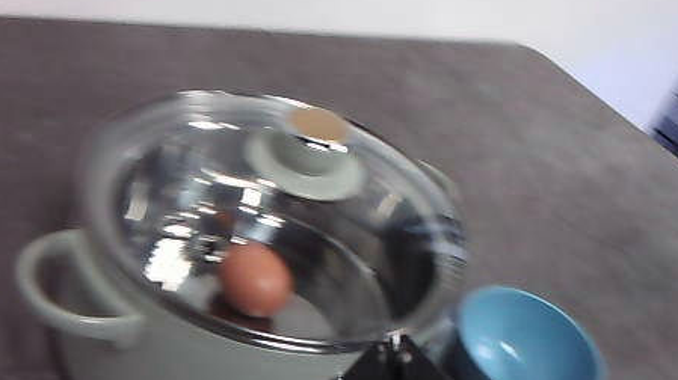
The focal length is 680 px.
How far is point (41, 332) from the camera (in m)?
0.46
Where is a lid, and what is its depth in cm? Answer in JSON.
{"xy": [198, 174], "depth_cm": 47.7}
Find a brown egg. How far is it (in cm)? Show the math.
Location: (255, 278)
Endpoints: (255, 243), (255, 315)
Size in pixels = 315 - 243 = 72 px
Actual size: about 5.0 cm
Depth = focal length * actual size / size in pixels = 680 * 5.0 / 72 = 47.2 cm
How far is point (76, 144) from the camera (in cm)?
62.5
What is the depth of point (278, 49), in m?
0.93
